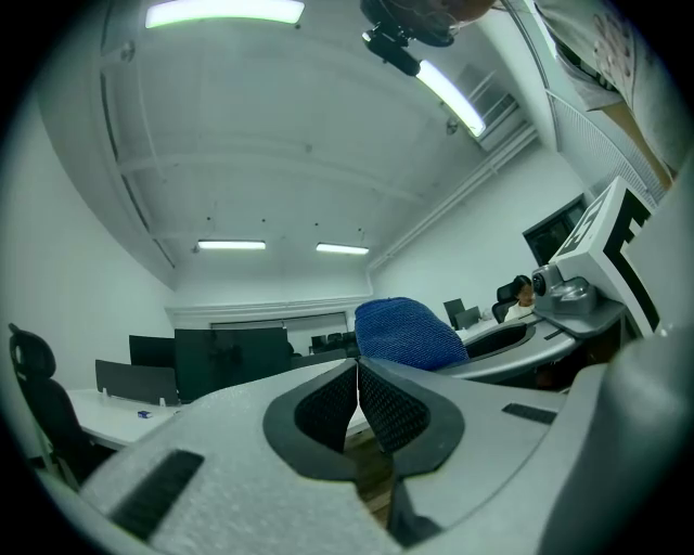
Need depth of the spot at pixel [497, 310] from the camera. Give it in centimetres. 127.9 cm
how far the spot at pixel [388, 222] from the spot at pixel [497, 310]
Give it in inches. 115.4 in
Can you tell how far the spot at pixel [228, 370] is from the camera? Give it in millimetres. 643 mm
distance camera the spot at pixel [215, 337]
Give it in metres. 0.651 m
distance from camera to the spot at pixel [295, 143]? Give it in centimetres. 172.8 cm
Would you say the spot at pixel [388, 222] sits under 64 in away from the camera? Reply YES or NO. NO
